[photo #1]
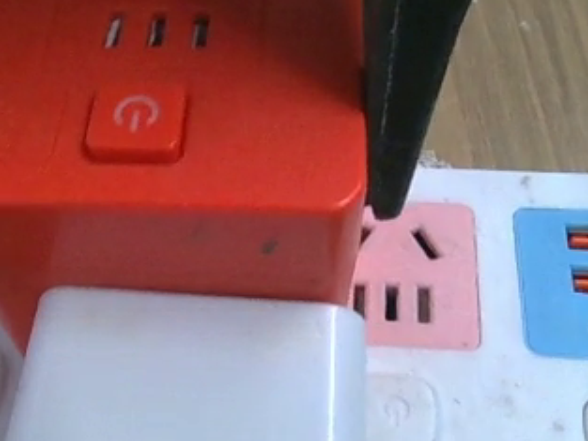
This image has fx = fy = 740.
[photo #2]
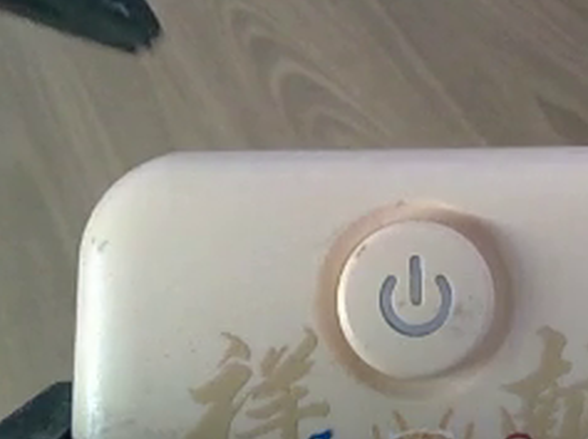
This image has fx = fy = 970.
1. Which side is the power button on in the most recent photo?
Right
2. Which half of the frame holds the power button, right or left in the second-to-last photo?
Left
